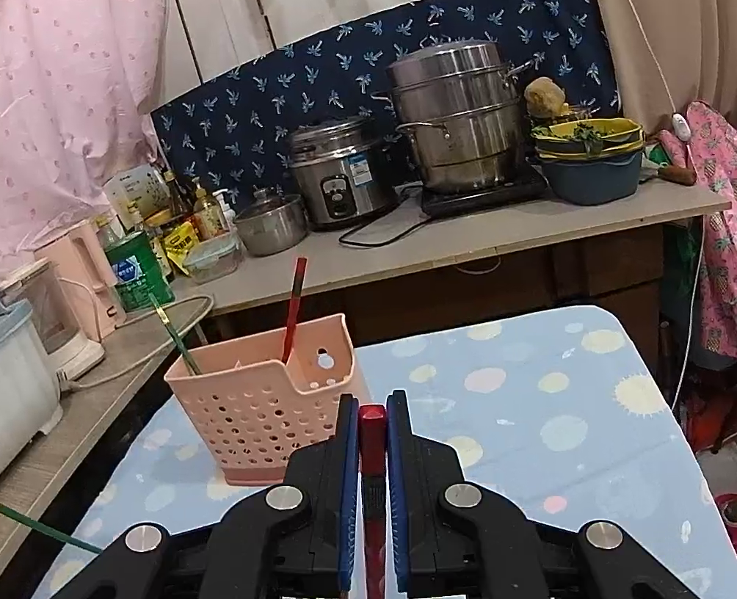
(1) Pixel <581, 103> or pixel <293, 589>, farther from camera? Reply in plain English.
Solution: Farther: pixel <581, 103>
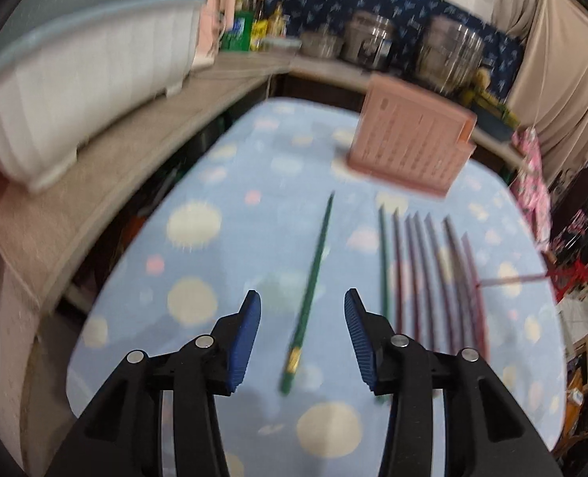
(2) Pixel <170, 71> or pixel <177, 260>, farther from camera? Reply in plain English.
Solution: Farther: pixel <170, 71>
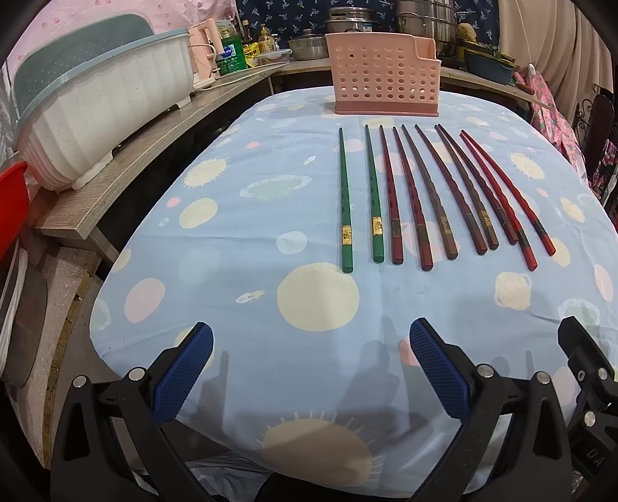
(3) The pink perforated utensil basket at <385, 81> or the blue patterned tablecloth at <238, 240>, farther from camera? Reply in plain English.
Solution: Farther: the pink perforated utensil basket
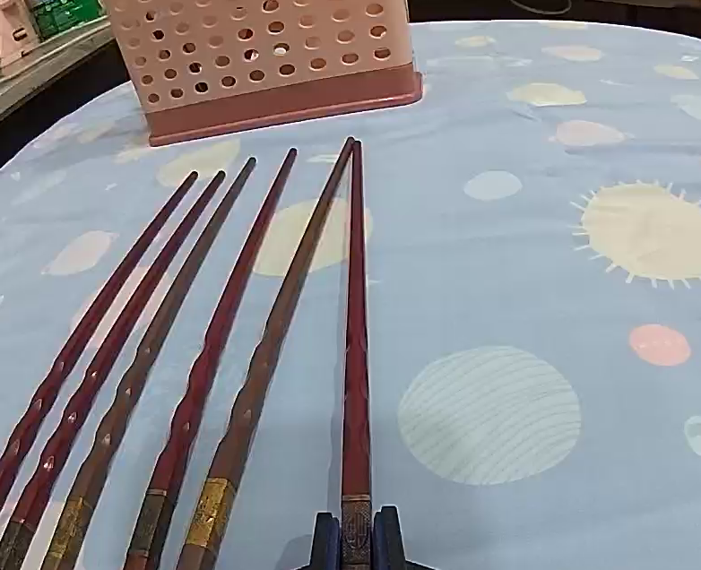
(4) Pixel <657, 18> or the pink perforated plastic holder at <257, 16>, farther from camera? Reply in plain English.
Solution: Farther: pixel <657, 18>
